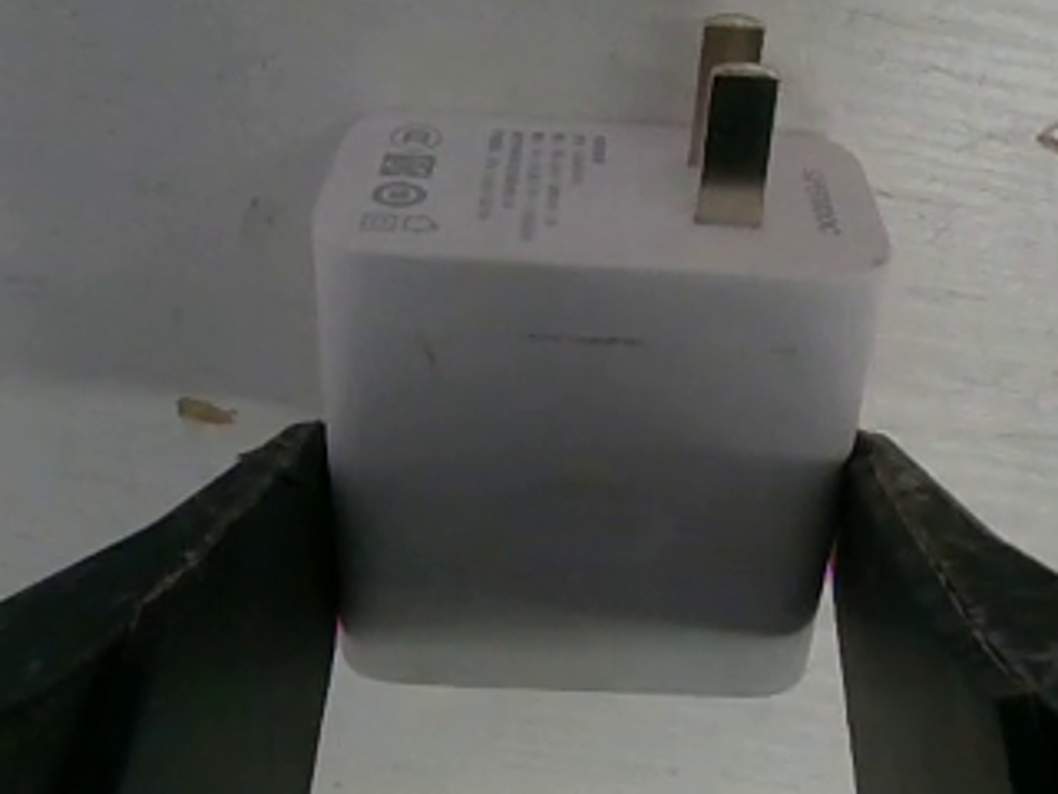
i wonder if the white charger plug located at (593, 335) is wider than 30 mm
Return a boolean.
True
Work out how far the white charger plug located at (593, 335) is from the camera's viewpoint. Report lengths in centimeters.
12.0
